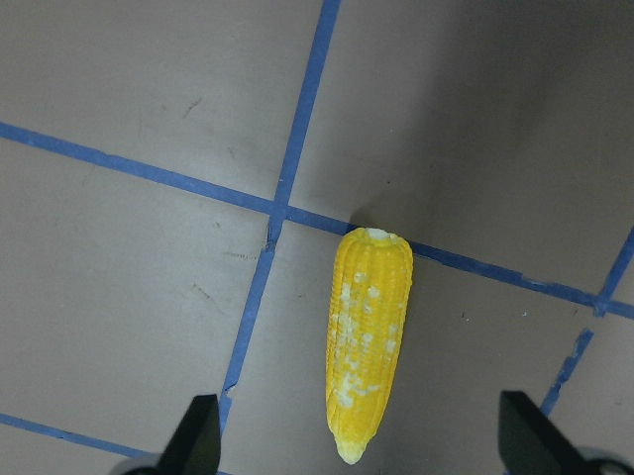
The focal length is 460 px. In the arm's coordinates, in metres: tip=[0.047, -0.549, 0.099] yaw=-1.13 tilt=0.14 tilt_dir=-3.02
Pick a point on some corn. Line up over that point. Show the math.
Corn: at (372, 261)
Where the gripper would land: (350, 295)
Gap right in the image: about 0.013 m
Gap up in the image: about 0.020 m
Image right, in the arm's axes = (cos(yaw), sin(yaw)) = (cos(-1.13), sin(-1.13)) = (0.427, -0.904)
Image up, in the arm's axes = (-sin(yaw), cos(yaw)) = (0.904, 0.427)
Move = gap right * image right + gap up * image up = 0.013 * (0.427, -0.904) + 0.020 * (0.904, 0.427) = (0.024, -0.003) m
New position = tip + move = (0.047, -0.549) + (0.024, -0.003) = (0.071, -0.552) m
Length of the move = sqrt(0.024^2 + (-0.003)^2) = 0.024 m
Lined up before the move (within 0.02 m)? 0.024 >= 0.02, so no
